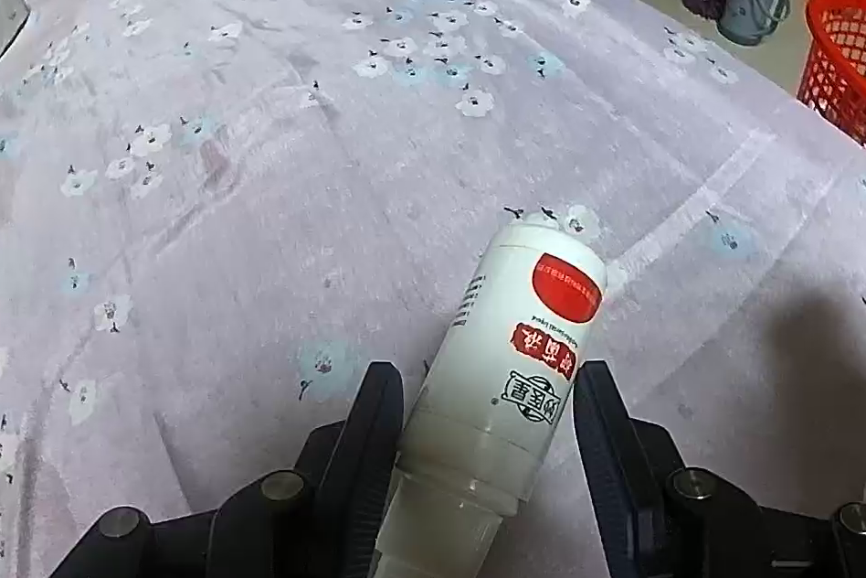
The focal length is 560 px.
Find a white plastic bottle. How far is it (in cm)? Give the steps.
Location: (490, 405)
Edges: (408, 419), (537, 469)
Size in pixels = sqrt((537 - 408)^2 + (469 - 419)^2) = 138 px
Physical size: about 2.7 cm
Depth = focal length * physical size / size in pixels = 560 * 2.7 / 138 = 11.0 cm
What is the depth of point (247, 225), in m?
0.234
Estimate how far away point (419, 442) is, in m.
0.101
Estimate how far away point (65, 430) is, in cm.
16.7
